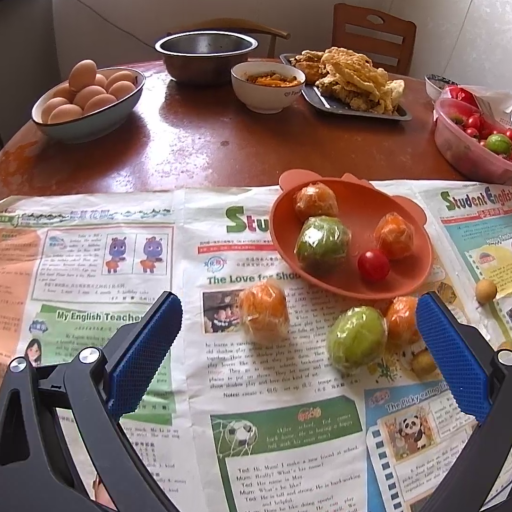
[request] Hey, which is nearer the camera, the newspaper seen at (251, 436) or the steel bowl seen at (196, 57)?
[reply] The newspaper, by the look of it.
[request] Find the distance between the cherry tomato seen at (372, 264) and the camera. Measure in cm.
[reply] Maybe 24.2 centimetres.
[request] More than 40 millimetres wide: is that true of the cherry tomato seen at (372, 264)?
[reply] Nope.
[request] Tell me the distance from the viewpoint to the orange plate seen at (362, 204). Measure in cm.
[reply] Its depth is about 30.6 centimetres.
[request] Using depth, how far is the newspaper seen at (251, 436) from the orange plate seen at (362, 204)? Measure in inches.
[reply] They're about 9.6 inches apart.
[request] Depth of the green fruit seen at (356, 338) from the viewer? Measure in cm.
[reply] Roughly 18.2 centimetres from the viewpoint.
